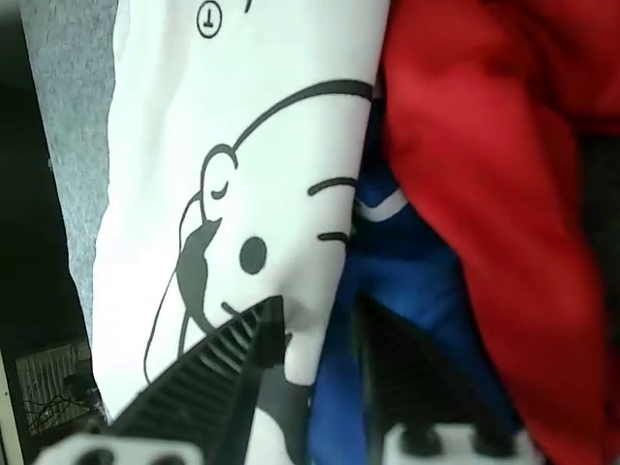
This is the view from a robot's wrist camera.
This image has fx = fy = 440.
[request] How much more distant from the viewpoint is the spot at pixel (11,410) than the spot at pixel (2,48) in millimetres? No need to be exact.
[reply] 265
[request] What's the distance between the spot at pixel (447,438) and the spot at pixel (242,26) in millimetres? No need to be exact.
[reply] 124
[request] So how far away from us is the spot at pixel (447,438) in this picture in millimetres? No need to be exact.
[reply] 75
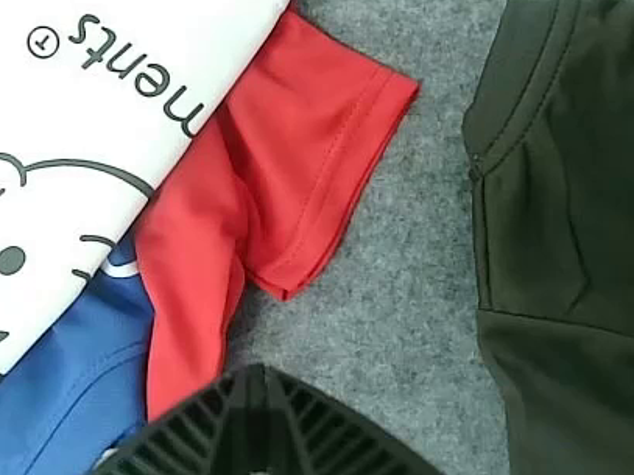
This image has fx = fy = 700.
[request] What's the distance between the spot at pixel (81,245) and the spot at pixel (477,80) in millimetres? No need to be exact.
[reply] 163
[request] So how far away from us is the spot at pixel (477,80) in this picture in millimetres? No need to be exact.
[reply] 282
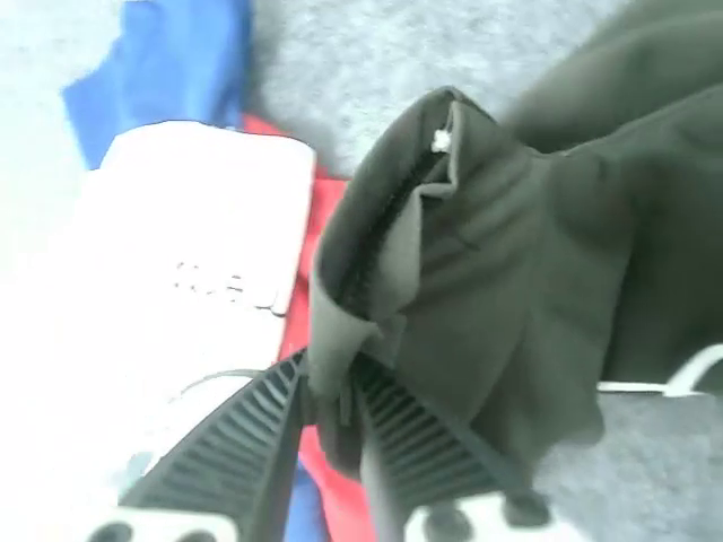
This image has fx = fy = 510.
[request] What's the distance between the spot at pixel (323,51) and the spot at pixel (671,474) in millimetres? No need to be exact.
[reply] 236
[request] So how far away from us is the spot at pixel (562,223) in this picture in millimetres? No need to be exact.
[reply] 171
